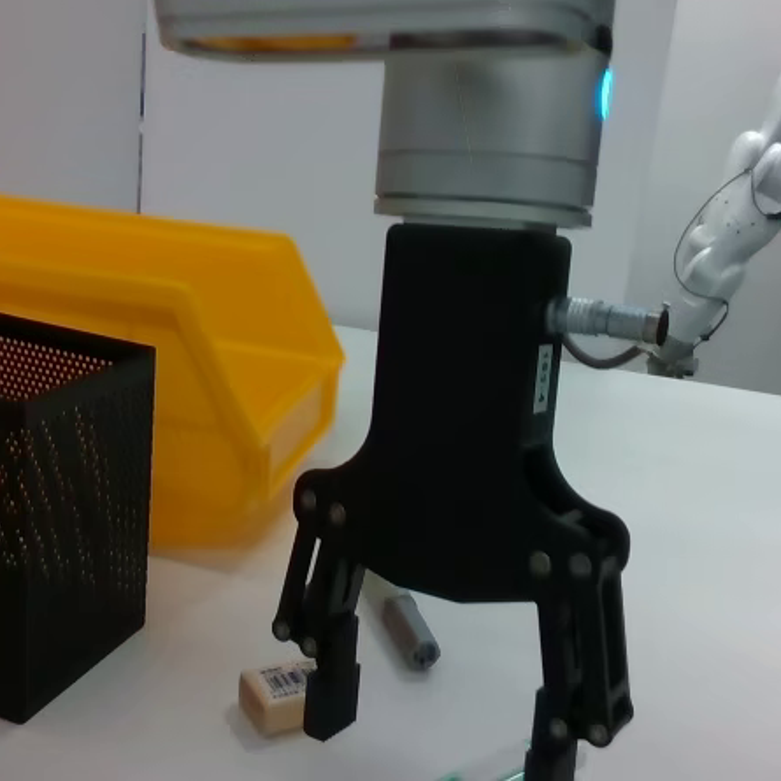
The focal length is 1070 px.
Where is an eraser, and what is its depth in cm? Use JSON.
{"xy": [278, 690], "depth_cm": 34.8}
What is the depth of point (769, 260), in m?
2.322
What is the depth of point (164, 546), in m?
0.465
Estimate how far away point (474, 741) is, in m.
0.352
